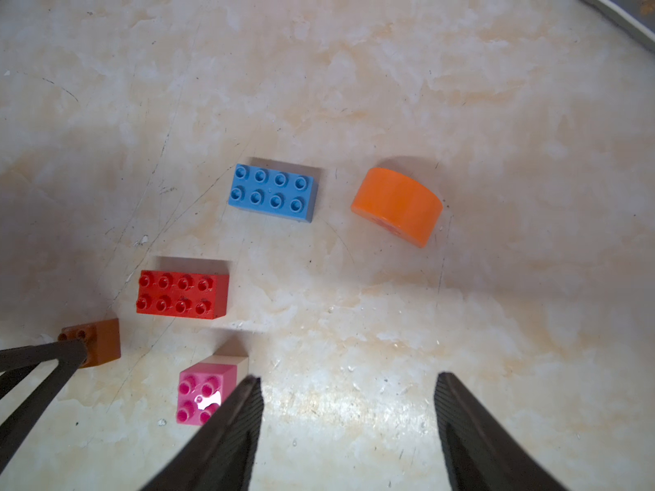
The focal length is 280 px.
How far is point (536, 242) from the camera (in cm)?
21.2
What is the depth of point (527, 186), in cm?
21.7
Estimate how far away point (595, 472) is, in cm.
19.4
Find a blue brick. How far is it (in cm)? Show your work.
Location: (275, 193)
Endpoints: (231, 184), (314, 200)
Apparent size = sqrt((314 - 231)^2 + (200 - 184)^2) = 85 px
True size: about 6.8 cm
Distance from the camera = focal length * true size / apparent size = 280 * 6.8 / 85 = 22.4 cm
